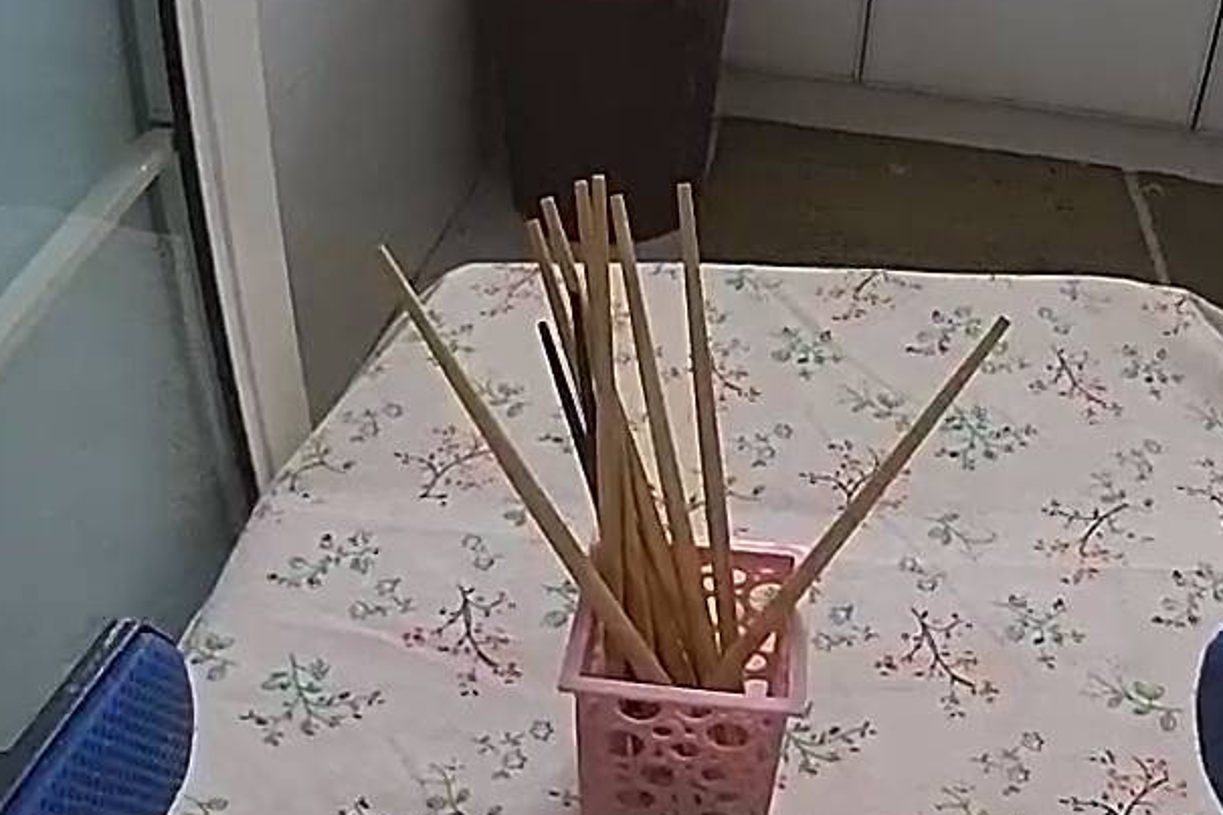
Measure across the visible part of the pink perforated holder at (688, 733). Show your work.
True size: about 6.9 cm
Edge pixels: (575, 731), (783, 737)
Size in pixels = sqrt((783 - 575)^2 + (737 - 731)^2) = 208 px
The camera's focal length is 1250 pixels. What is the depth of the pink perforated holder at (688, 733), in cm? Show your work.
Distance = focal length * true size / size in pixels = 1250 * 6.9 / 208 = 41.5 cm
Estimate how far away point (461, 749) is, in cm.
46.9
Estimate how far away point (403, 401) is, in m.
0.649
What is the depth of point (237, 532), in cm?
61.0
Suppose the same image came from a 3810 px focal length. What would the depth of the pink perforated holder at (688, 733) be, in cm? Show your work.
Distance = focal length * true size / size in pixels = 3810 * 6.9 / 208 = 126.4 cm
